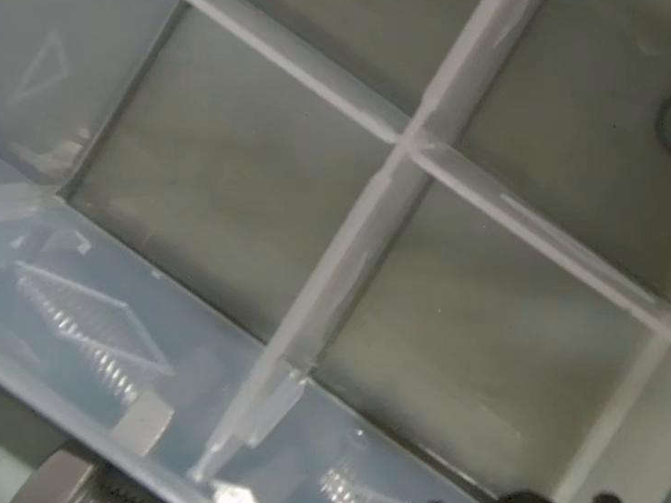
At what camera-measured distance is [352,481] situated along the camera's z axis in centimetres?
13.7

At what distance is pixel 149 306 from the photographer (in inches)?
6.15

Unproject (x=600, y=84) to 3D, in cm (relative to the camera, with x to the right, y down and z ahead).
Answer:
(6.4, -3.8, 13.8)

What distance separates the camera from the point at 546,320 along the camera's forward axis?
0.488ft

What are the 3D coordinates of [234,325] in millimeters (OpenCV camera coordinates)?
(-22, 16, 168)

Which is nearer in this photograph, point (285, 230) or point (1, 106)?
point (1, 106)

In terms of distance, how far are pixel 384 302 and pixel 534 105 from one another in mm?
60

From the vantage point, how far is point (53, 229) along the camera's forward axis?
0.534 ft

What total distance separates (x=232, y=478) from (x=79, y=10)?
90 mm

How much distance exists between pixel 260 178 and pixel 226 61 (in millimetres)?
28

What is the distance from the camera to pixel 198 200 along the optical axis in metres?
0.170

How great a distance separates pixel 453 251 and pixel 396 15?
0.186 feet

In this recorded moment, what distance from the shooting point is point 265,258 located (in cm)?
16.7

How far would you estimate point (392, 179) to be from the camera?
0.330 feet

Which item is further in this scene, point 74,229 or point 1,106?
point 74,229

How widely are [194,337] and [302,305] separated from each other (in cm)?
5.4

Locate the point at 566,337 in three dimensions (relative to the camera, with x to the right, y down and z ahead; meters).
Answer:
(0.058, 0.021, 0.148)

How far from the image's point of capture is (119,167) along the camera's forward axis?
6.85 inches

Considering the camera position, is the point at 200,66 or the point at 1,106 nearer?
the point at 1,106

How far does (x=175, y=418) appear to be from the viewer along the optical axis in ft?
0.417

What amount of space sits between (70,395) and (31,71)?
0.062m
